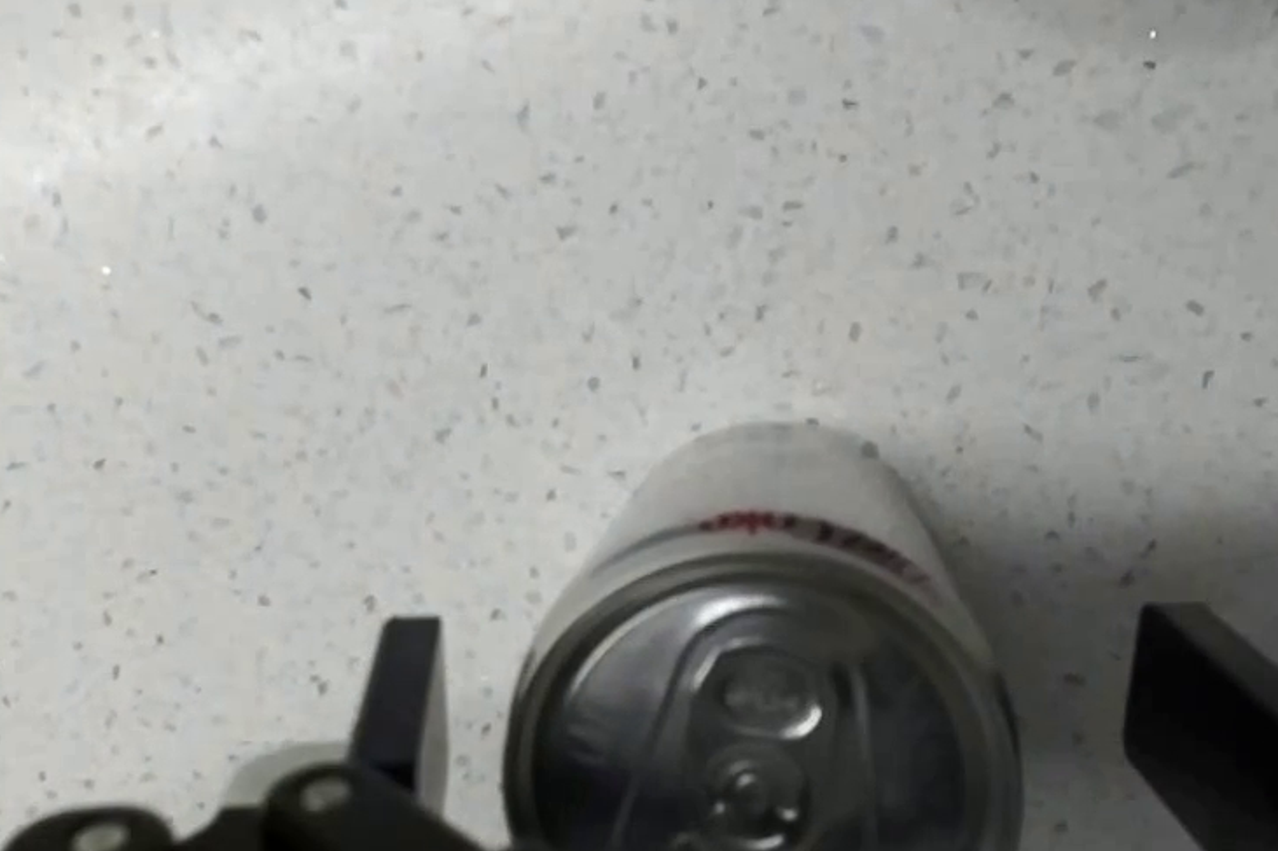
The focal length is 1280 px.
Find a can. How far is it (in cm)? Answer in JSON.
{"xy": [757, 734], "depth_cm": 14.6}
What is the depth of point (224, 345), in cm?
24.7
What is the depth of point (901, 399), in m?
0.226
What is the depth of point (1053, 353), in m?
0.221
